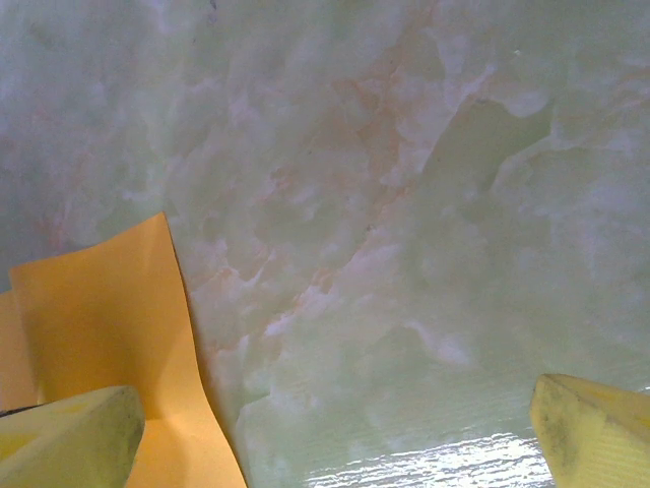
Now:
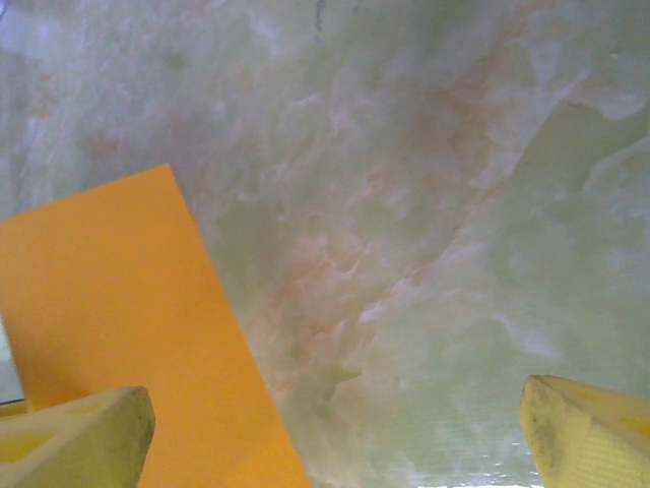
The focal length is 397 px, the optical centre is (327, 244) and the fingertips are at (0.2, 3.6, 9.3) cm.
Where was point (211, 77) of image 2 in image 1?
[86, 54]
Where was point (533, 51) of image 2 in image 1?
[441, 42]
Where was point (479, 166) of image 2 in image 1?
[390, 162]
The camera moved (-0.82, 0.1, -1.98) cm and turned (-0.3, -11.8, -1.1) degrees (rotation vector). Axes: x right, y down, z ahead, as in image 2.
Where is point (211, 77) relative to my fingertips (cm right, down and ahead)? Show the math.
In image 1: (86, 54)
Lens distortion: small, but the parallax is too slight for a reliable depth
Depth ≈ 26.1 cm
Right of the camera = (x - centre x) * depth / focal length = (211 - 327) * 26.1 / 397 = -7.6 cm
Down from the camera = (y - centre y) * depth / focal length = (77 - 244) * 26.1 / 397 = -11.0 cm
From the fingertips = (right, down, depth) - fingertips = (-7.6, -11.0, 26.1) - (0.2, 3.6, 9.3) = (-7.8, -14.6, 16.8) cm
Would the fingertips close on that exact spot? no
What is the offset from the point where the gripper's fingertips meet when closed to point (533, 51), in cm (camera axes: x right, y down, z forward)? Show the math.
In image 1: (441, 42)
Lens distortion: small
Without the rotation = (441, 42) rotated by (0.3, 11.8, 1.1) degrees = (541, 25)
Shift in y = 25 - 51 = -26 px
Pixels from centre = 25 - 244 = -219 px
Depth = (focal length * move down - pixels from centre * move ahead) / shift = (397 * 0.1 - (-219) * (-1.98)) / (-26) = (39.7 - 433.62) / (-26) = -393.92 / (-26) = 15.2 cm
Right of the camera ≈ 8.0 cm
Down from the camera ≈ -7.5 cm
From the fingertips = (right, down, depth) - fingertips = (8.0, -7.5, 15.2) - (0.2, 3.6, 9.3) = (7.8, -11.1, 5.9) cm
Would the fingertips close on that exact spot? no
